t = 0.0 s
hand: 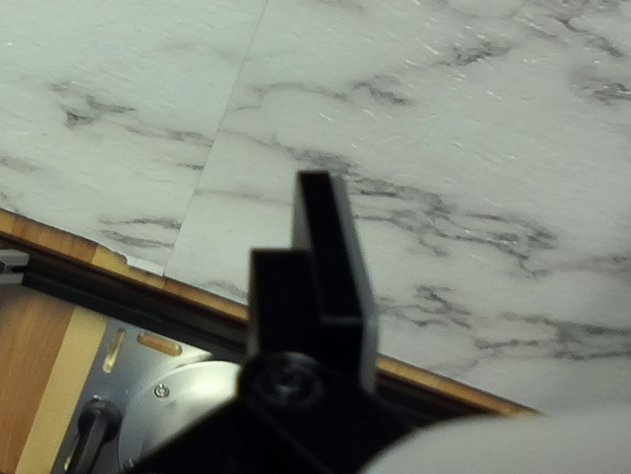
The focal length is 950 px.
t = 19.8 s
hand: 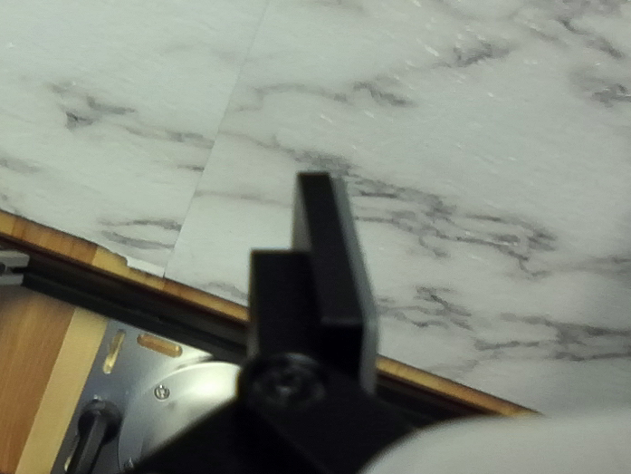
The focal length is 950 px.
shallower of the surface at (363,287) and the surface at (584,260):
The surface at (363,287)
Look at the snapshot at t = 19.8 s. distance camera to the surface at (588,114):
0.550 m
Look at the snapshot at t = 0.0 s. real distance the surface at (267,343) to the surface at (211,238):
0.443 m
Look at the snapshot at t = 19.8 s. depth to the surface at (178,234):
0.556 m
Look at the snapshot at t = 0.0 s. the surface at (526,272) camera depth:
0.580 m
